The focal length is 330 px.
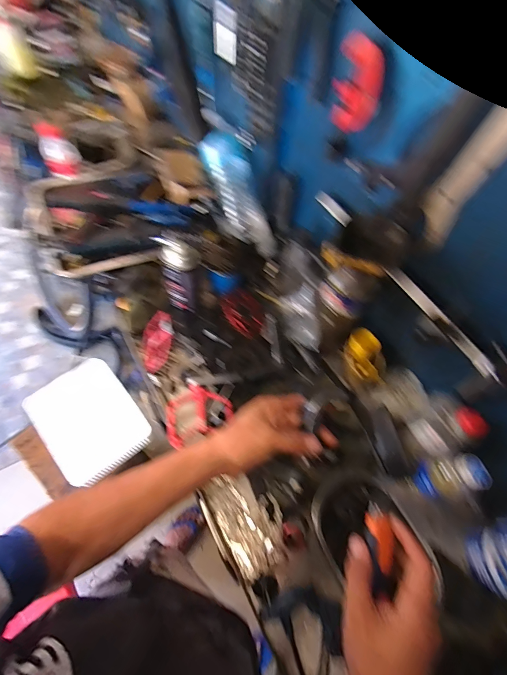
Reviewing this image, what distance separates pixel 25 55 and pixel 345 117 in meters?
1.572

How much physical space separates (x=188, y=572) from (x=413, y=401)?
54.0 cm

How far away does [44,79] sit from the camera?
128.9cm

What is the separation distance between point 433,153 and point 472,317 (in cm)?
21.1

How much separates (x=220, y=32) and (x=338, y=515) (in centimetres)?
92.8

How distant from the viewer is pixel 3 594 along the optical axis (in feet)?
0.851

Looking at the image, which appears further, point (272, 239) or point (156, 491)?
point (272, 239)

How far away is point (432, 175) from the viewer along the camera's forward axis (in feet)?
1.332

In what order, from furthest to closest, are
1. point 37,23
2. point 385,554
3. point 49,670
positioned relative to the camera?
1. point 37,23
2. point 385,554
3. point 49,670

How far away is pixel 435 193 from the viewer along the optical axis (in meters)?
0.415

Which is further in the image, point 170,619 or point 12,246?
point 12,246

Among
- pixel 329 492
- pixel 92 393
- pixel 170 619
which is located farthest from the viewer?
pixel 92 393

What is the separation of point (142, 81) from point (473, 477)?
4.371 ft

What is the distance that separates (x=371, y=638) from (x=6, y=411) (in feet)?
5.746

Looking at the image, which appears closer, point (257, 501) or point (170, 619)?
point (170, 619)

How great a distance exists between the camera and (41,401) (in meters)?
1.002

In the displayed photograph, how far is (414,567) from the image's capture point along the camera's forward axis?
0.310 m

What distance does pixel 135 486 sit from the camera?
0.372m

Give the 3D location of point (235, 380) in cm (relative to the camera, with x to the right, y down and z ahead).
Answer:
(-3.3, 8.1, 61.6)

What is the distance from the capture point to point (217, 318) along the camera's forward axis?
2.269 feet

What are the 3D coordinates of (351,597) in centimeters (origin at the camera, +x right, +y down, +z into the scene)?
(9.4, 24.8, 31.1)

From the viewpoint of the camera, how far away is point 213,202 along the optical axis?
800 millimetres

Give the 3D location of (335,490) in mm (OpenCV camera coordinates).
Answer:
(151, 280, 599)
